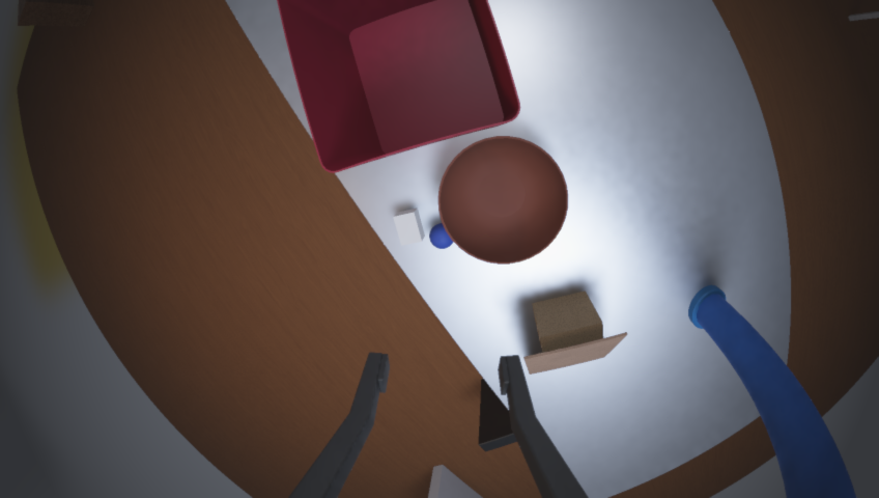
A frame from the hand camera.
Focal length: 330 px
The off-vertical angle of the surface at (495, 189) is 90°.
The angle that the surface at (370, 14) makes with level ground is 90°.
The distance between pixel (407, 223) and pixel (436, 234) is 0.048 metres.
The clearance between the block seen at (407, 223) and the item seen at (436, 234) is 0.011 metres.
